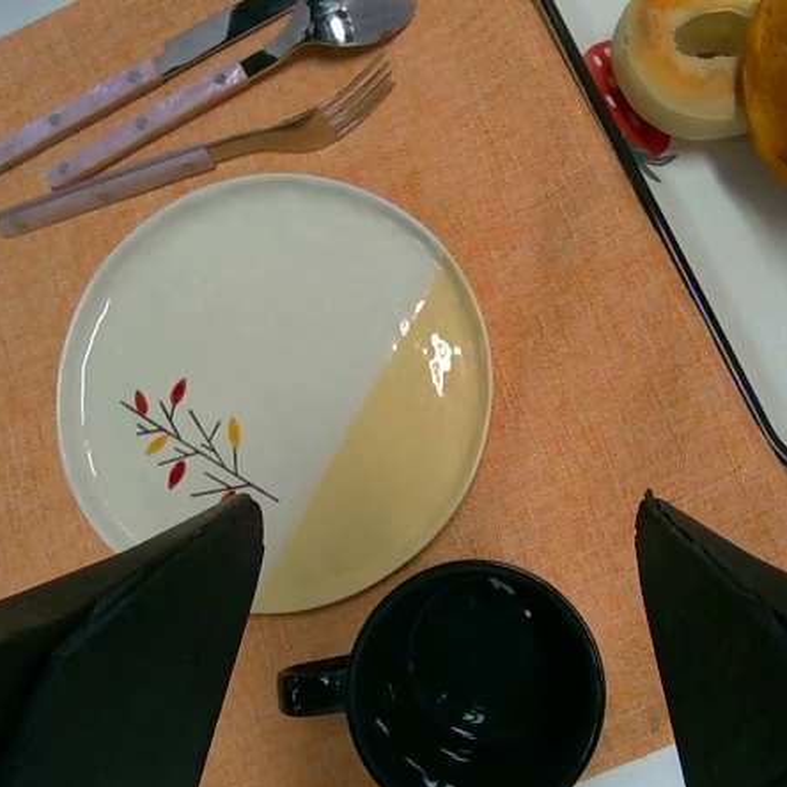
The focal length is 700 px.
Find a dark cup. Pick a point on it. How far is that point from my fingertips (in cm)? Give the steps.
Where the fingertips would meet: pixel (447, 513), depth ≈ 14.9 cm
Dark cup: pixel (470, 692), depth ≈ 30.7 cm
Ahead = object depth − fingertip depth = 30.7 − 14.9 = 15.8 cm
Right of the fingertips ≈ 0.3 cm
Down from the fingertips ≈ 9.7 cm
Total distance = √(ahead² + right² + down²) = √(15.8² + 0.3² + 9.7²) = 18.5 cm
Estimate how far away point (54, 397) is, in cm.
33.9
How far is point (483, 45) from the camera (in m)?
0.349
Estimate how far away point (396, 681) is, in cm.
28.9
